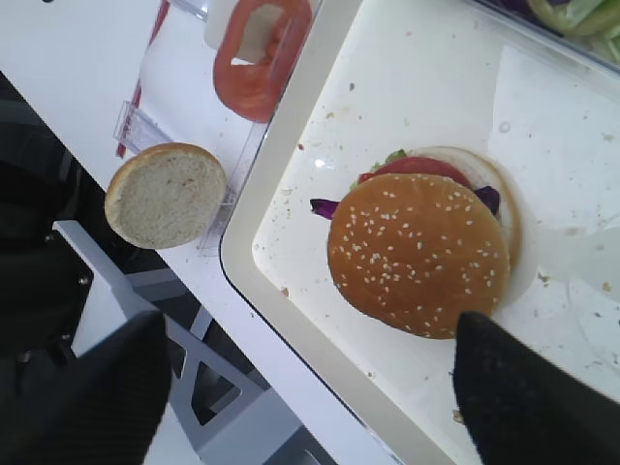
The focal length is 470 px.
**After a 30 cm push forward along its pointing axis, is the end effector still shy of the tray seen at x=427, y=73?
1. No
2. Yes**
1.

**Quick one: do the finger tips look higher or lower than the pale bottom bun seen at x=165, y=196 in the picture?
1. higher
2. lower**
2.

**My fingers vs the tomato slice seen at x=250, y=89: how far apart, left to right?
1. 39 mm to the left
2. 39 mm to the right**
1.

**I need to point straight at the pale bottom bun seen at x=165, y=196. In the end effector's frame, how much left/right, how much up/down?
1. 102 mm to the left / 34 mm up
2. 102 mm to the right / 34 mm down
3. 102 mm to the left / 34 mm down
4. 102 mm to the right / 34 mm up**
3.

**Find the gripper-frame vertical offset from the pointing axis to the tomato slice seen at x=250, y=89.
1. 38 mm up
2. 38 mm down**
1.

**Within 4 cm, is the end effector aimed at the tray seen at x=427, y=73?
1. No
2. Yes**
1.

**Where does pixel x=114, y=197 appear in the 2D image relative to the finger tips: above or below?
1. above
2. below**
1.

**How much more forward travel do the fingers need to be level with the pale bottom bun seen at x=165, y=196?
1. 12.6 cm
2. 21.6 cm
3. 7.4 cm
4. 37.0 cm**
2.

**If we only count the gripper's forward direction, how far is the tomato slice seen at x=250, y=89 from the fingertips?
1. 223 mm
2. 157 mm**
1.

